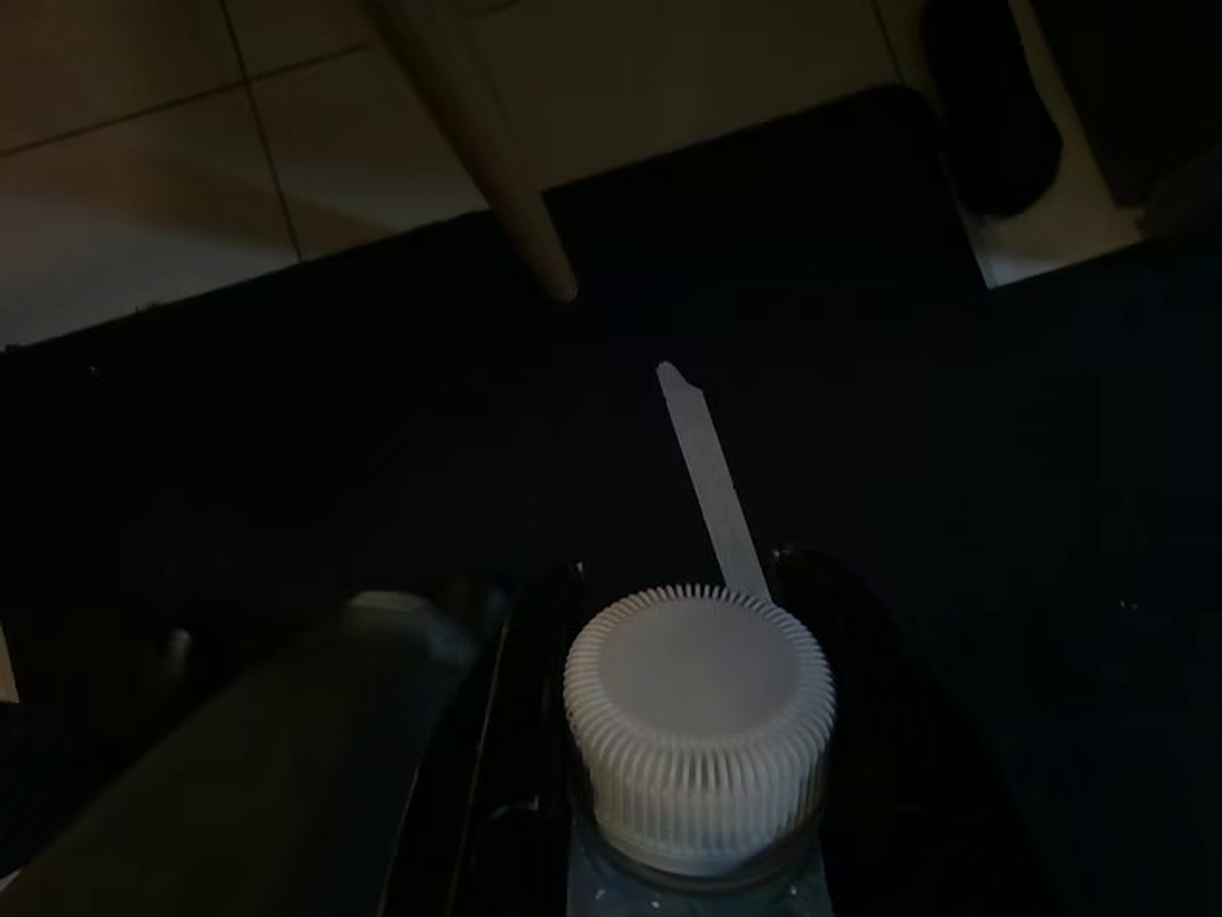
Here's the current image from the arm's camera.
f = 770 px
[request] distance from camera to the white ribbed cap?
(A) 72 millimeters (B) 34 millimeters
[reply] A
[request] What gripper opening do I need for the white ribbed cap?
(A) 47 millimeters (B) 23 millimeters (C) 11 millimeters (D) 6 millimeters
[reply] B
